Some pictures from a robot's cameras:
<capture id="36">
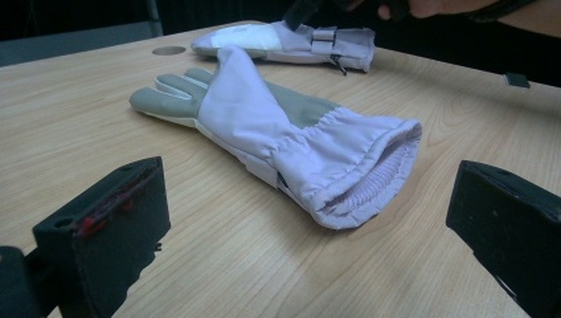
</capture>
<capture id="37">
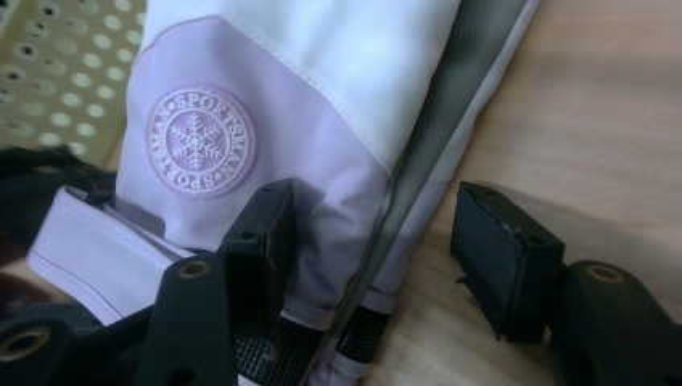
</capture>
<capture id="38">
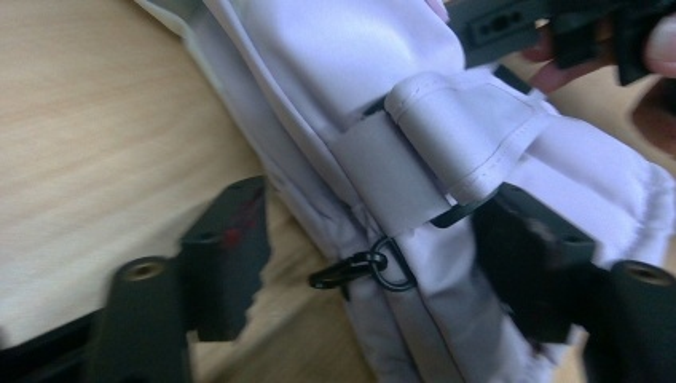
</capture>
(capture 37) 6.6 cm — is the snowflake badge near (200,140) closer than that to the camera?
No.
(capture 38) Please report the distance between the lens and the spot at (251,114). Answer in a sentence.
The z-distance from the camera to the spot at (251,114) is 10.2 cm.
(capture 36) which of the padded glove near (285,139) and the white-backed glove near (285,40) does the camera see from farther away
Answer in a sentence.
Between the white-backed glove near (285,40) and the padded glove near (285,139), the one that lies farther from the camera is the white-backed glove.
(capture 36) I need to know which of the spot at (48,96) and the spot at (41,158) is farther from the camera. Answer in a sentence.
Of the pair the spot at (48,96) and the spot at (41,158), the one farther out is the spot at (48,96).
